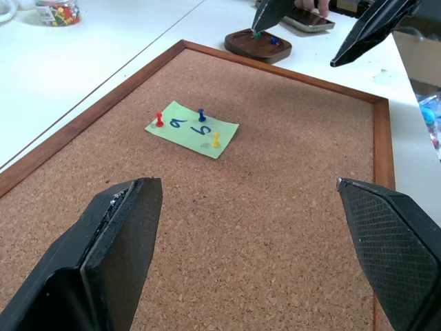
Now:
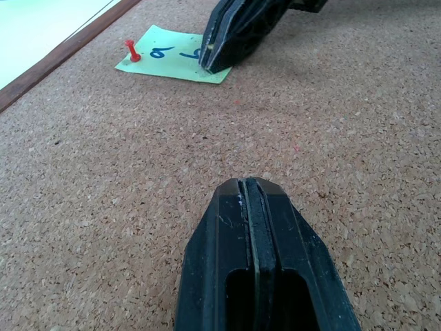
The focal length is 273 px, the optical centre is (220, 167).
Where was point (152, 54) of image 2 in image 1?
[171, 123]
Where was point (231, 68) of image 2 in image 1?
[224, 148]
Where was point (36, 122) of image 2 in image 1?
[89, 162]
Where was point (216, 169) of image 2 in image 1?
[209, 218]
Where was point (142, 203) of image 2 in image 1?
[165, 233]
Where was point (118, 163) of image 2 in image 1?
hidden
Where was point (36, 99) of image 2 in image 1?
[87, 143]
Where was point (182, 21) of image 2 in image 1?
[193, 97]
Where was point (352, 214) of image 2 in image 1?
[279, 256]
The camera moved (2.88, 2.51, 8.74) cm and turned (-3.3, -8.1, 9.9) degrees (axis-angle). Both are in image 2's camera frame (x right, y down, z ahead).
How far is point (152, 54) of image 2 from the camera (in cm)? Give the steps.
Match in image 1: (171, 123)
Lens distortion: small
With the camera's turn undone = (171, 123) rotated by (3.3, 8.1, -9.9) degrees = (202, 113)
Disparity in y = 113 - 54 = 59 px
Pixels from centre = 113 - 167 = -54 px
Depth = (focal length · move down - pixels from centre · move ahead) / disparity = (273 · 2.51 - (-54) · 8.74) / 59 = (685.23 - (-471.96)) / 59 = 1157.19 / 59 = 19.6 cm
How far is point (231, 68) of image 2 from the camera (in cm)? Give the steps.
Match in image 1: (224, 148)
Lens distortion: small
With the camera's turn undone = (224, 148) rotated by (3.3, 8.1, -9.9) degrees = (258, 128)
Disparity in y = 128 - 68 = 60 px
Pixels from centre = 128 - 167 = -39 px
Depth = (focal length · move down - pixels from centre · move ahead) / disparity = (273 · 2.51 - (-39) · 8.74) / 60 = (685.23 - (-340.86)) / 60 = 1026.09 / 60 = 17.1 cm
